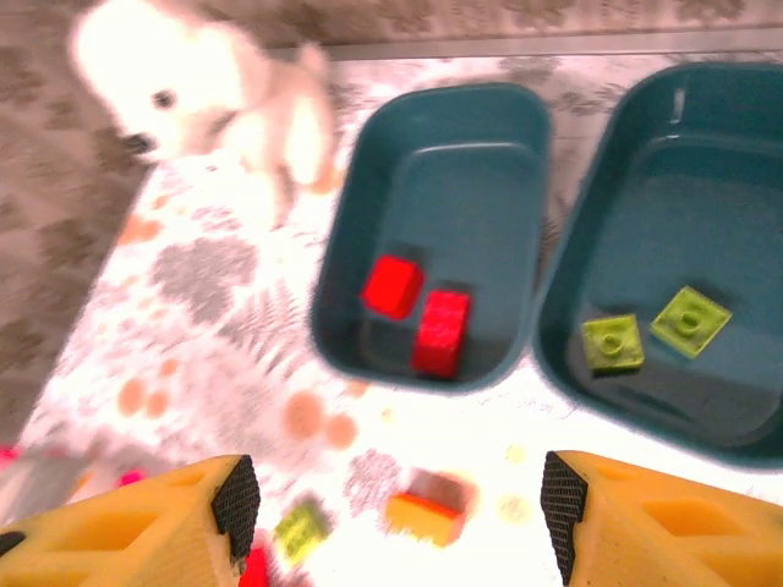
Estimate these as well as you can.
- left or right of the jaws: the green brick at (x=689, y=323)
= right
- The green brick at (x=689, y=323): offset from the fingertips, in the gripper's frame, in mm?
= right 189; down 74; forward 195
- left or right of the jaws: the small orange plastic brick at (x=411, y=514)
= right
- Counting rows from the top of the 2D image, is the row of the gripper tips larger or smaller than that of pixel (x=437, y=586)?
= smaller
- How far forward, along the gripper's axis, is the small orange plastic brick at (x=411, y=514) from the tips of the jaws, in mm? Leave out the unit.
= 158
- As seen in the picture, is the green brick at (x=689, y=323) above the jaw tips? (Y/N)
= Y
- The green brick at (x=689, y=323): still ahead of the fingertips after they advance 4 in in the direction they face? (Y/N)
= Y
